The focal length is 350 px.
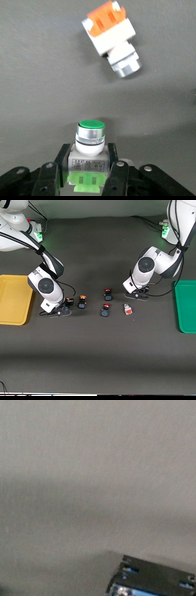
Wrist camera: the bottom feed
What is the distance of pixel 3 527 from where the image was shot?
177 millimetres

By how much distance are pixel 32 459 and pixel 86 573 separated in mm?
60

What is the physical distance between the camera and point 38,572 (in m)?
0.178

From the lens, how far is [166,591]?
0.126m

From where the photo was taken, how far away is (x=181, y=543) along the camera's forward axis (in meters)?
0.162

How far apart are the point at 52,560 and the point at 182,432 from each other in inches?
3.39

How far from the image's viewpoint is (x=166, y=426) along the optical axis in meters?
0.154

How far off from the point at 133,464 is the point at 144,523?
0.092 ft

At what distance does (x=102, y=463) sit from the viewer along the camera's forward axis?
163 millimetres

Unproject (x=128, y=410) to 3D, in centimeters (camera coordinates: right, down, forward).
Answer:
(1.4, -3.9, 15.6)

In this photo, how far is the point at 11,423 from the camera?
16.7 centimetres

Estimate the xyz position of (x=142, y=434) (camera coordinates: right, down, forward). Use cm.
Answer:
(2.0, -2.8, 15.7)

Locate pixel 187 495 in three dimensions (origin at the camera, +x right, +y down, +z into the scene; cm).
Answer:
(4.1, -0.1, 15.8)

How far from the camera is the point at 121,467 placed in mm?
161

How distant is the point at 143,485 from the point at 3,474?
6.5 cm

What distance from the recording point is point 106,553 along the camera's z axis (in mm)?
170

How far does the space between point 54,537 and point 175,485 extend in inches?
2.46
